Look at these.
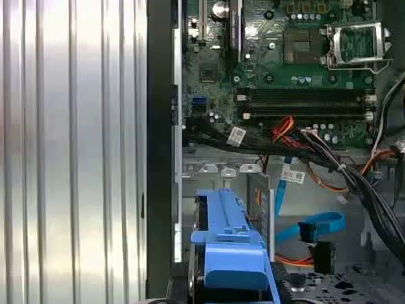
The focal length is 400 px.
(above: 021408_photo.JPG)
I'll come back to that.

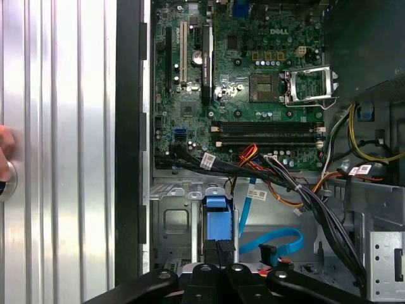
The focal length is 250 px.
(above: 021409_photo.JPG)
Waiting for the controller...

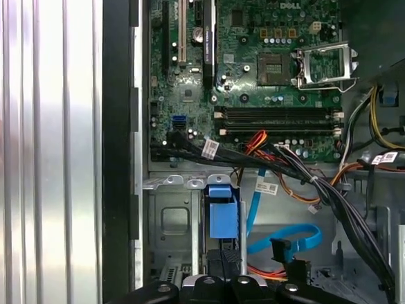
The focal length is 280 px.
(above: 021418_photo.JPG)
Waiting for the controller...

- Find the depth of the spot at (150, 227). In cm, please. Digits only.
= 35.4
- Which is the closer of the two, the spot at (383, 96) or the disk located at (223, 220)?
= disk located at (223, 220)
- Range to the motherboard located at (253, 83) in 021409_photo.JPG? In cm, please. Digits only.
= 36.1
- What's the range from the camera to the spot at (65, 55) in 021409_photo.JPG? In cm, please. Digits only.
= 37.4
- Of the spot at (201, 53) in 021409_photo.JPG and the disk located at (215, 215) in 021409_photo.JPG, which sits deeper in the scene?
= spot at (201, 53) in 021409_photo.JPG
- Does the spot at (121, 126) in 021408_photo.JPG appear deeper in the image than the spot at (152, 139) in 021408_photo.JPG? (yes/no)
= Yes.
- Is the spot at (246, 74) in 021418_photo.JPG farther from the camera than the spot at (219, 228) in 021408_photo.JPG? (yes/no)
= Yes.
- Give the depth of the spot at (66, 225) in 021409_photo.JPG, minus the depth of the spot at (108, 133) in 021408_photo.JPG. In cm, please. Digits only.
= -10.7
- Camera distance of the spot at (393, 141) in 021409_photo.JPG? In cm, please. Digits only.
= 36.8
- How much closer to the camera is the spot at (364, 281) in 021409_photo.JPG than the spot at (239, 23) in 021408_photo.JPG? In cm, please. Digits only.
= 14.9
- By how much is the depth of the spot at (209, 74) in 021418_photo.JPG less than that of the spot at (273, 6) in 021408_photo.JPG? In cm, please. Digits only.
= 17.4
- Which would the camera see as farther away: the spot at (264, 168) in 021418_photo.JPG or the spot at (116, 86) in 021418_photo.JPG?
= spot at (264, 168) in 021418_photo.JPG
